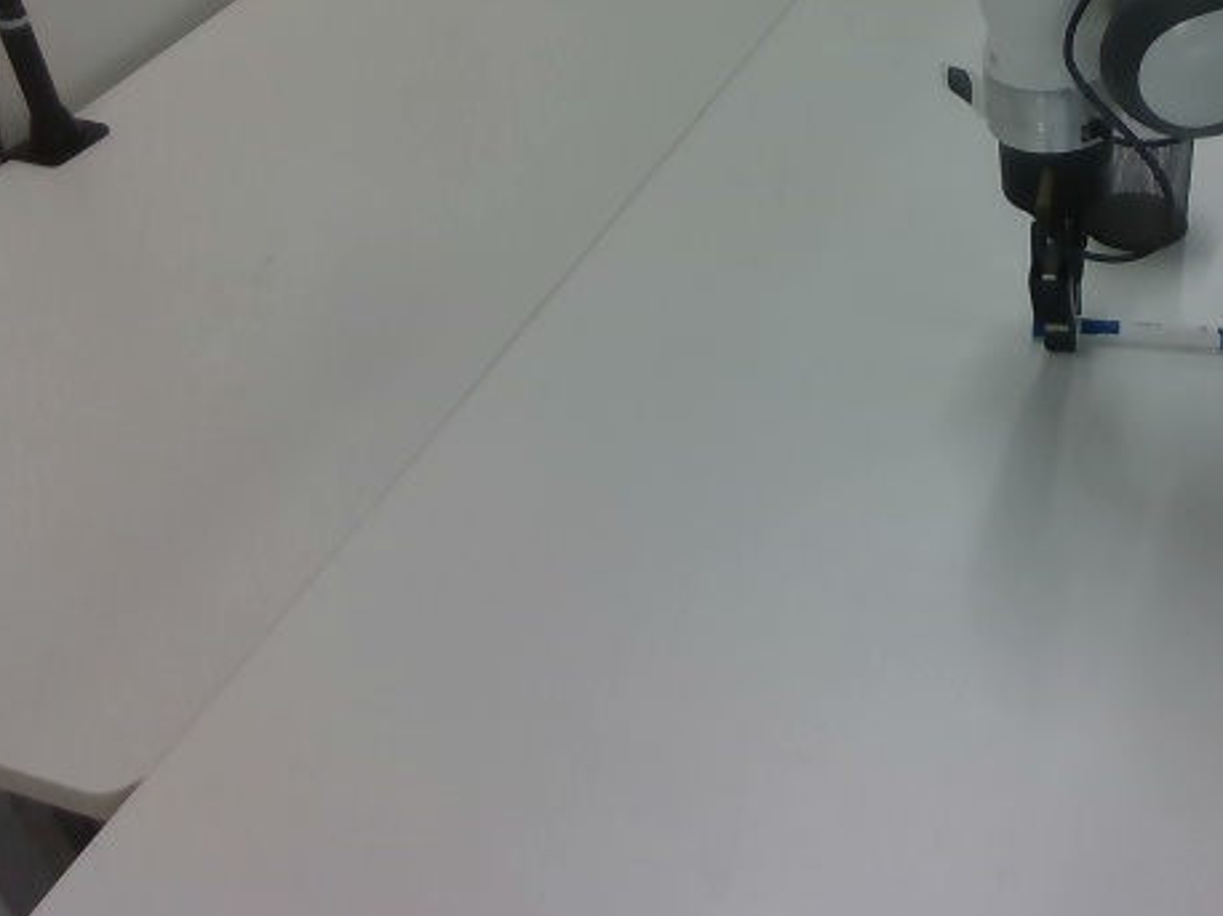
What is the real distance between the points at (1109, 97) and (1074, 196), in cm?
7.3
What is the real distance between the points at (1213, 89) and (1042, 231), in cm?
21.5
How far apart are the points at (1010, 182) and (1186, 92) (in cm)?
20.3
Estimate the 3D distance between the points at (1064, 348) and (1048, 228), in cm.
10.9
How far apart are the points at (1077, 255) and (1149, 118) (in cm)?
19.9
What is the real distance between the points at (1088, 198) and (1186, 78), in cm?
19.1
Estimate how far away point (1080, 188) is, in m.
1.053
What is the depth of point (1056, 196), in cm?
105.6
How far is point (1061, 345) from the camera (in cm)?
114.1
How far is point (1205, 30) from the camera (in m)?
0.867
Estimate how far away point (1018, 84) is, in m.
1.006
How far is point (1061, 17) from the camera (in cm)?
96.5
